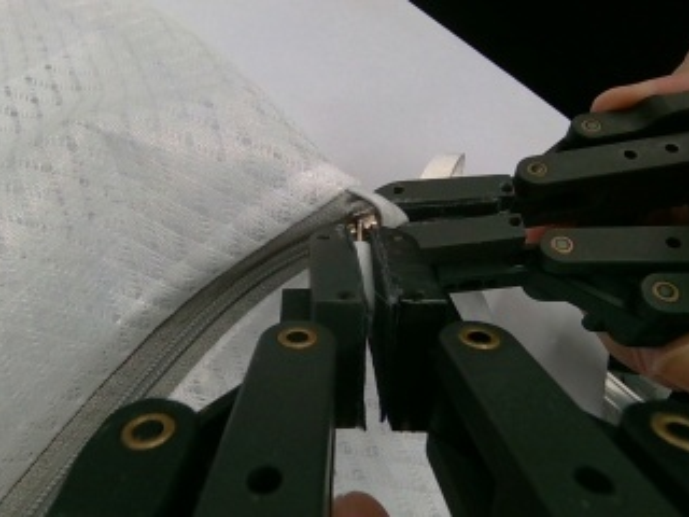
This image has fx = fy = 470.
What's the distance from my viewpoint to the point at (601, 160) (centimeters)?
12.7 centimeters.
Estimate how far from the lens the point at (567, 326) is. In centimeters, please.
23.3 centimeters.
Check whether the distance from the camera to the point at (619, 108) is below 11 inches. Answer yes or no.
Yes.
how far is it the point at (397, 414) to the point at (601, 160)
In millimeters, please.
90 millimeters.
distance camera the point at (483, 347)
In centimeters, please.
7.1 centimeters.
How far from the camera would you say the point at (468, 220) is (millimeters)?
126 millimeters.
